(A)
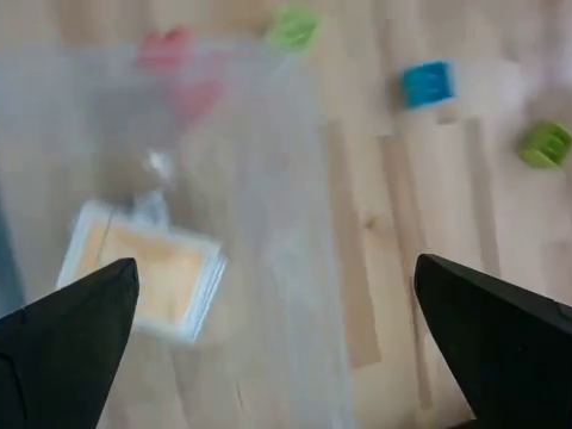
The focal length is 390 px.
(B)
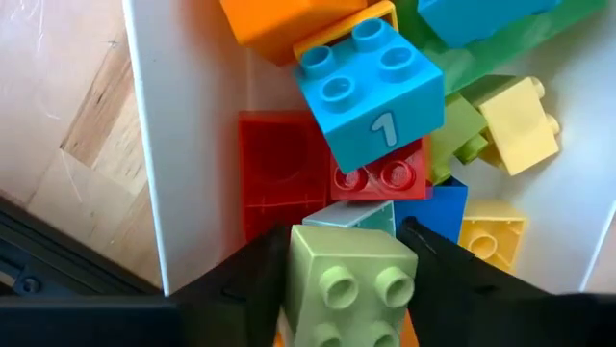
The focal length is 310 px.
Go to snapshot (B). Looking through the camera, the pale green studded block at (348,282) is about 7.5 cm away.
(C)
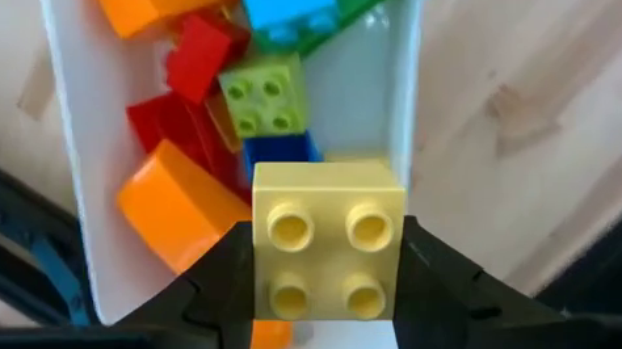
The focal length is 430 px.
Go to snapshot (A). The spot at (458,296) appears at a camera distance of 9.6 cm.
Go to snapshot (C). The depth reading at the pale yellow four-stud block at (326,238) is 9.1 cm.
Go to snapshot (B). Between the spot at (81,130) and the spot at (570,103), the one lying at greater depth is the spot at (81,130).
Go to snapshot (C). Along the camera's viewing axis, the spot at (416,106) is 22.9 cm out.
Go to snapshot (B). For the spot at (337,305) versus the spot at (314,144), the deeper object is the spot at (314,144).
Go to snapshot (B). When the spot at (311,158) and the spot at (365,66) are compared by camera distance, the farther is the spot at (311,158).
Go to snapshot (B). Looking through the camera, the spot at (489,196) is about 15.5 cm away.
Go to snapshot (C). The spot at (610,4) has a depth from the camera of 20.7 cm.
